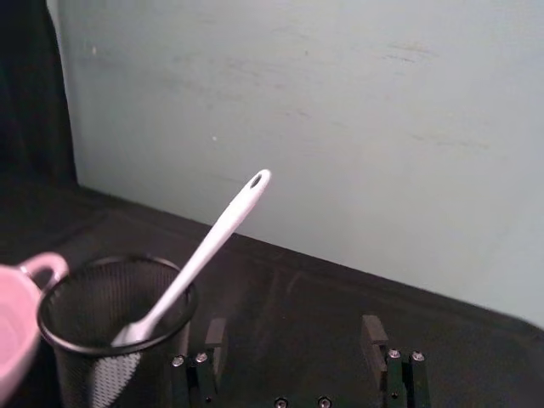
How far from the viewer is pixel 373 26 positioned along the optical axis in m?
0.604

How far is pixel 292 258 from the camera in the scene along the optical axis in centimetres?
45.0

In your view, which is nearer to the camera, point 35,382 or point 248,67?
point 35,382

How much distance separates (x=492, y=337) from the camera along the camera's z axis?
0.369 metres

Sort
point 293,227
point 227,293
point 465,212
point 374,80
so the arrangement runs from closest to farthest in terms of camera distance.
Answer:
point 227,293
point 374,80
point 465,212
point 293,227

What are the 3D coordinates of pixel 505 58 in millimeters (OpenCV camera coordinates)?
(399, -250, 566)

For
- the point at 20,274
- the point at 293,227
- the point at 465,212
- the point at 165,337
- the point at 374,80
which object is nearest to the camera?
the point at 165,337

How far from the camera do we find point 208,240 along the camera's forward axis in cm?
22.0

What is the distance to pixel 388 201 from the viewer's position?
721 mm

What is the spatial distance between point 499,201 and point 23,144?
110.3 cm

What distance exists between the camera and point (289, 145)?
73.6 cm

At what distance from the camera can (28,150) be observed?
0.847 metres

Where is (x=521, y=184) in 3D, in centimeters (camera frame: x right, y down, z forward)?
(47.8, -3.8, 63.4)

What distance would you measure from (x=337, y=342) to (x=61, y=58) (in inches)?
35.68

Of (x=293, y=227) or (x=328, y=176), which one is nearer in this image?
(x=328, y=176)

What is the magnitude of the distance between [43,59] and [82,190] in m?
0.470

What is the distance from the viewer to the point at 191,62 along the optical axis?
0.728m

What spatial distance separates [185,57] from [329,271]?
1.858ft

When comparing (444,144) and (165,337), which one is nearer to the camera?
(165,337)

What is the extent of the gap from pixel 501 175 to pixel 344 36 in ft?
1.313

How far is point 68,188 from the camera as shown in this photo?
0.523 m

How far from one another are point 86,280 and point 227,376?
15.3 centimetres

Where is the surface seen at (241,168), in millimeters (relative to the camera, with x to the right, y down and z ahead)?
(-70, -85, 791)
